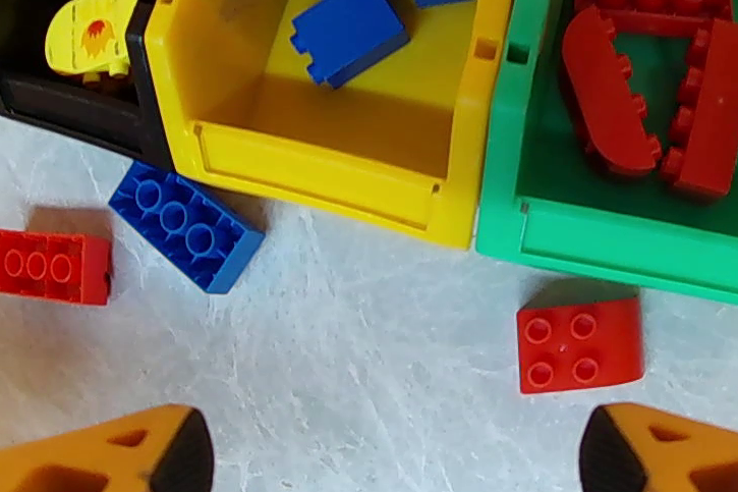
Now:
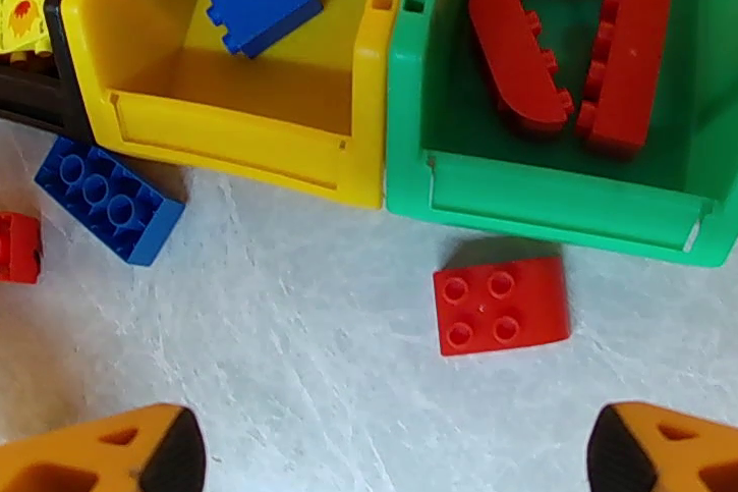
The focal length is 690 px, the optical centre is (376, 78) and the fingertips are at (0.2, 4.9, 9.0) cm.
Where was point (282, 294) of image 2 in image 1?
[361, 325]
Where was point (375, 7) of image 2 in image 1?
[477, 56]
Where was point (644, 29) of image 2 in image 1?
[732, 77]
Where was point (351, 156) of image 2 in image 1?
[444, 199]
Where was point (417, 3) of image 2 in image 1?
[521, 54]
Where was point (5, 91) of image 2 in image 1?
[78, 112]
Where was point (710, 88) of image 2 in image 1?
out of view
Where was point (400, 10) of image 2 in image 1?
[503, 61]
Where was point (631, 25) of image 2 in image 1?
[719, 73]
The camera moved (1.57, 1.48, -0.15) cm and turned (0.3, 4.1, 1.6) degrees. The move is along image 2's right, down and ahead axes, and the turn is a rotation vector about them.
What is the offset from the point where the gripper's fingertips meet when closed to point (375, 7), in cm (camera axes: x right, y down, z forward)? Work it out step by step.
In image 1: (477, 56)
Lens distortion: small
Corrected for the turn = (477, 56) rotated by (-0.3, -4.1, -1.6) degrees = (426, 58)
Shift in x = 426 - 375 = 51 px
Pixels from centre = 426 - 376 = 50 px
Depth = (focal length * move right - pixels from centre * move ahead) / shift = (690 * 1.57 - 50 * (-0.15)) / 51 = (1083.3 - (-7.5)) / 51 = 1090.8 / 51 = 21.4 cm
Right of the camera = (x - centre x) * depth / focal length = (375 - 376) * 21.4 / 690 = 0.0 cm
Down from the camera = (y - centre y) * depth / focal length = (7 - 78) * 21.4 / 690 = -2.2 cm
Offset = (right, down, depth) - fingertips = (0.0, -2.2, 21.4) - (0.2, 4.9, 9.0) = (-0.2, -7.1, 12.4) cm
Would closing now pinch that exact spot? no
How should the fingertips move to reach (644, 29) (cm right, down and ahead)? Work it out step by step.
In image 1: (732, 77)
Lens distortion: small
Corrected for the turn = (732, 77) rotated by (-0.3, -4.1, -1.6) degrees = (671, 72)
Shift in y = 72 - 29 = 43 px
Pixels from centre = 72 - 78 = -6 px
Depth = (focal length * move down - pixels from centre * move ahead) / shift = (690 * 1.48 - (-6) * (-0.15)) / 43 = (1021.2 - 0.9) / 43 = 1020.3 / 43 = 23.7 cm
Right of the camera ~ 9.8 cm
Down from the camera ~ -1.8 cm
Offset = (right, down, depth) - fingertips = (9.8, -1.8, 23.7) - (0.2, 4.9, 9.0) = (9.6, -6.7, 14.7) cm
Would closing now pinch that exact spot? no
